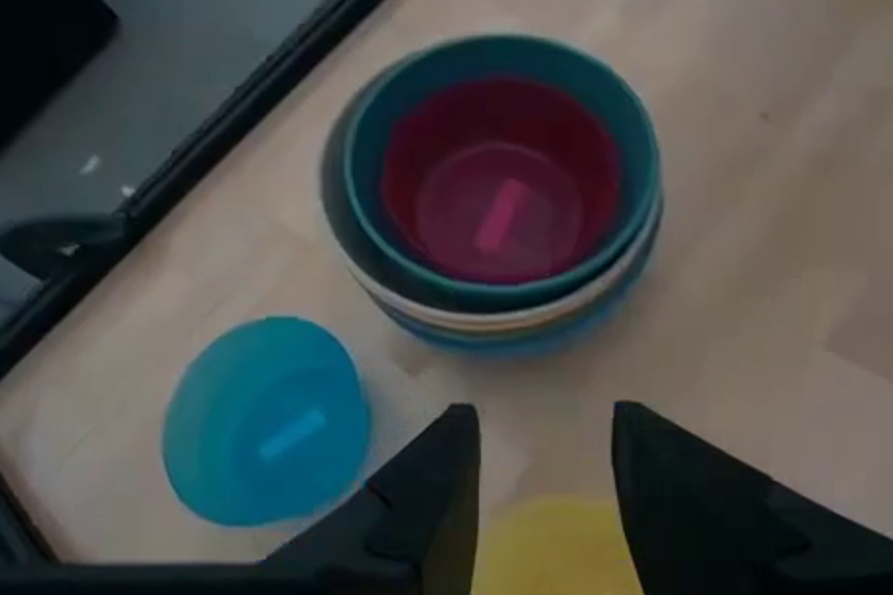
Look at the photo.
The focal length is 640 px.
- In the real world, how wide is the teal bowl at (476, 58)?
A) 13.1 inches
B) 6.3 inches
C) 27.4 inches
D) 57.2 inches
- B
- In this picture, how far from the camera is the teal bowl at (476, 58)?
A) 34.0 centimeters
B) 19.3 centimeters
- A
